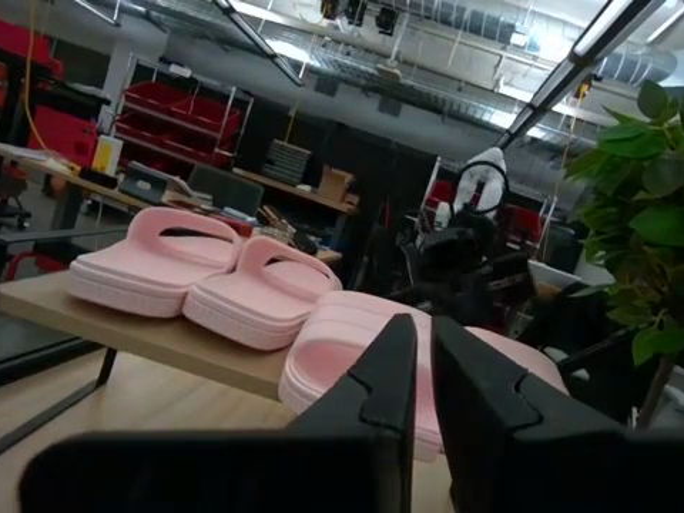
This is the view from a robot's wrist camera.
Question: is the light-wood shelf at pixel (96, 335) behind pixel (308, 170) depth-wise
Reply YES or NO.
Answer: NO

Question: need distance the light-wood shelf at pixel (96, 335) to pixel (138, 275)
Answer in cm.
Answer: roughly 4.7cm

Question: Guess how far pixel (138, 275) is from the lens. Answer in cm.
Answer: Around 33.3cm.

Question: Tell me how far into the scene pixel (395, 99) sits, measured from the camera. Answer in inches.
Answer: About 188.0in.

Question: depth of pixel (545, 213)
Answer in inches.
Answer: About 173.9in from the camera.

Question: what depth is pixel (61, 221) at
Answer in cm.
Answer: Approximately 291.5cm.

